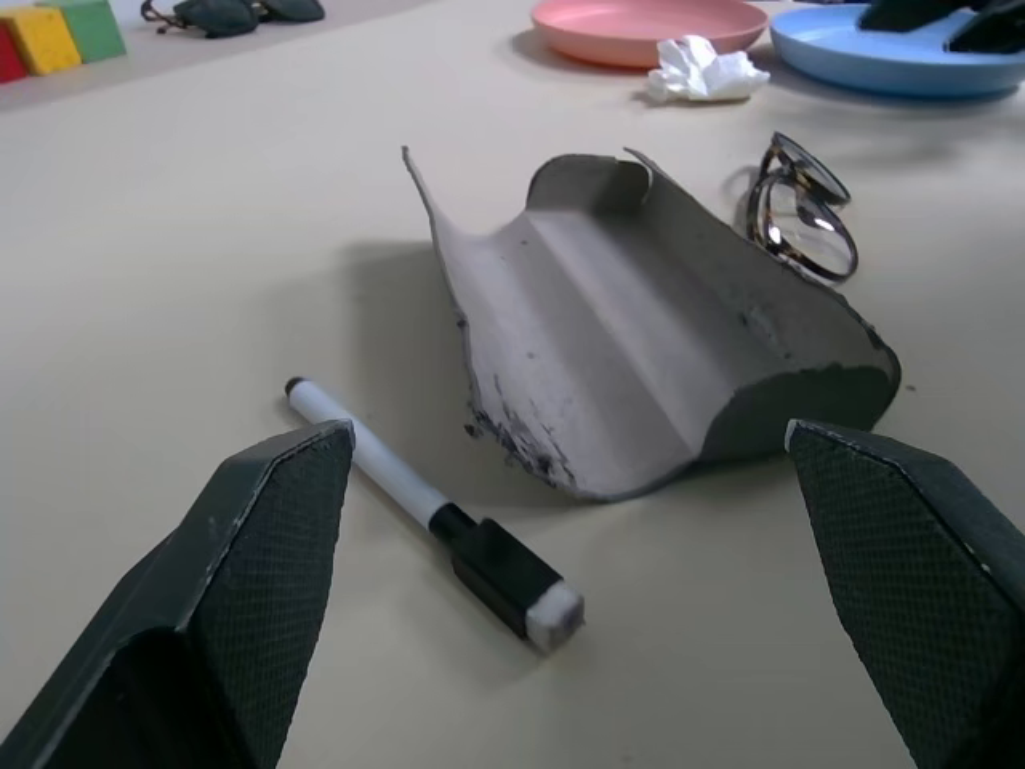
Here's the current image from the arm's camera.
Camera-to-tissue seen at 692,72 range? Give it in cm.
About 41.1 cm

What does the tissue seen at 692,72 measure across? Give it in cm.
About 6.1 cm

